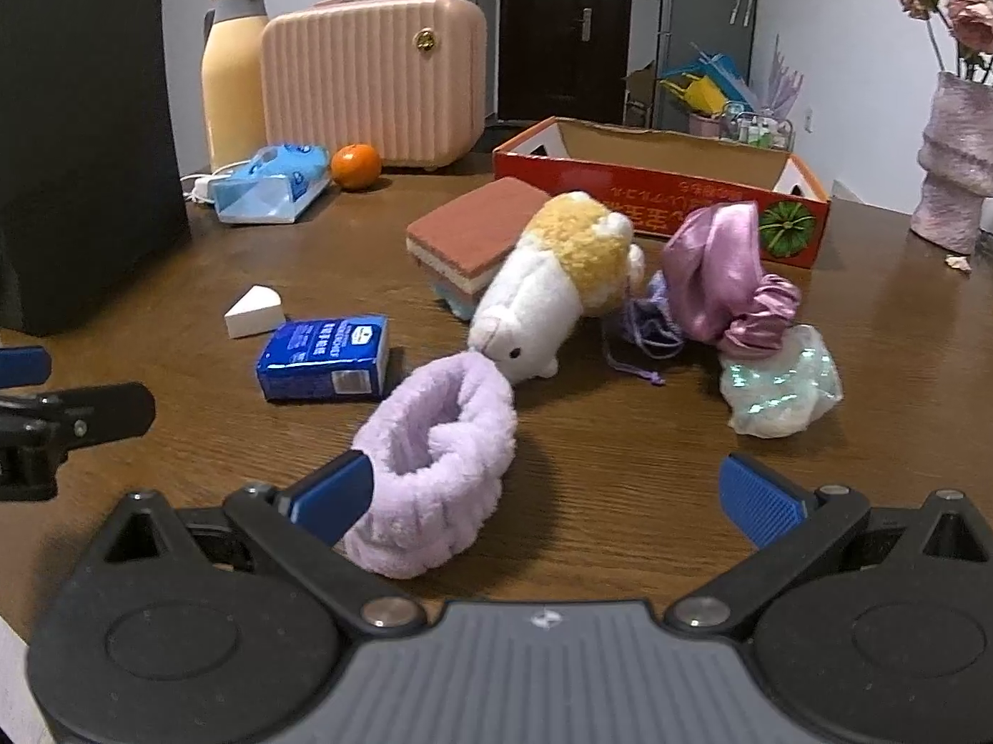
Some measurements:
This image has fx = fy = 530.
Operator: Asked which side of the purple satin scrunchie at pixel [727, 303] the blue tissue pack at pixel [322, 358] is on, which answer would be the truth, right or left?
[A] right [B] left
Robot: B
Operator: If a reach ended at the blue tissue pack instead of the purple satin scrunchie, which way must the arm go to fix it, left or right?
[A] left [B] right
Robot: B
